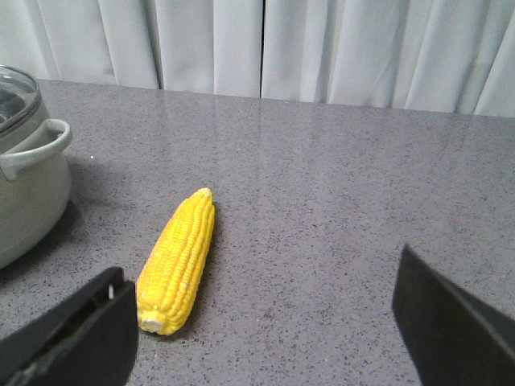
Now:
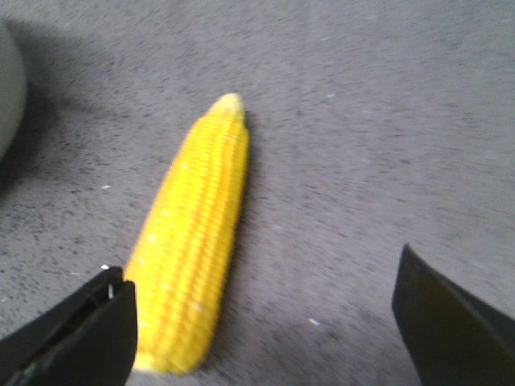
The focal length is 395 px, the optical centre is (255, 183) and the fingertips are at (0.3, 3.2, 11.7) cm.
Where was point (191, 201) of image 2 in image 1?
[181, 235]
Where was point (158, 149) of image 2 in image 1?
[155, 224]
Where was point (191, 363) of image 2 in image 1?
[179, 319]
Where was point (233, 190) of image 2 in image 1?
[206, 234]
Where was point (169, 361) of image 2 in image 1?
[166, 316]
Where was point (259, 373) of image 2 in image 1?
[221, 338]
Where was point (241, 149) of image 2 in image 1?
[211, 214]
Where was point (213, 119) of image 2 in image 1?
[194, 198]
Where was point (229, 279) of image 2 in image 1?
[201, 289]
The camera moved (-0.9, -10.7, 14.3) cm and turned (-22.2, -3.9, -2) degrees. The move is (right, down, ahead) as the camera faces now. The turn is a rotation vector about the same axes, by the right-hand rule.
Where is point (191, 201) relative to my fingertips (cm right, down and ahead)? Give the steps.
Match in image 1: (181, 235)
Lens distortion: small
Without the rotation = (181, 235) rotated by (22.2, 3.9, 2) degrees = (208, 77)
Parallax in y = 77 - 201 = -124 px
Pixels from centre = 77 - 183 = -106 px
Depth = (focal length × move down - pixels from centre × move ahead) / parallax = (395 × (-10.7) - (-106) × 14.3) / (-124) = (-4226.5 - (-1515.8)) / (-124) = -2710.7 / (-124) = 21.9 cm
Right of the camera = (x - centre x) × depth / focal length = (191 - 255) × 21.9 / 395 = -3.5 cm
Down from the camera = (y - centre y) × depth / focal length = (201 - 183) × 21.9 / 395 = 1.0 cm
From the fingertips = (right, down, depth) - fingertips = (-3.5, 1.0, 21.9) - (0.3, 3.2, 11.7) = (-3.8, -2.2, 10.2) cm
If I closed now, would that point be between the fingertips? no
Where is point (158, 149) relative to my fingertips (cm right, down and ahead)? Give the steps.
Match in image 1: (155, 224)
Lens distortion: small
Without the rotation = (155, 224) rotated by (22.2, 3.9, 2) degrees = (182, 65)
Parallax in y = 65 - 149 = -84 px
Pixels from centre = 65 - 183 = -118 px
Depth = (focal length × move down - pixels from centre × move ahead) / parallax = (395 × (-10.7) - (-118) × 14.3) / (-84) = (-4226.5 - (-1687.4)) / (-84) = -2539.1 / (-84) = 30.2 cm
Right of the camera = (x - centre x) × depth / focal length = (158 - 255) × 30.2 / 395 = -7.4 cm
Down from the camera = (y - centre y) × depth / focal length = (149 - 183) × 30.2 / 395 = -2.6 cm
From the fingertips = (right, down, depth) - fingertips = (-7.4, -2.6, 30.2) - (0.3, 3.2, 11.7) = (-7.7, -5.8, 18.5) cm
If I closed now, would that point be between the fingertips? no
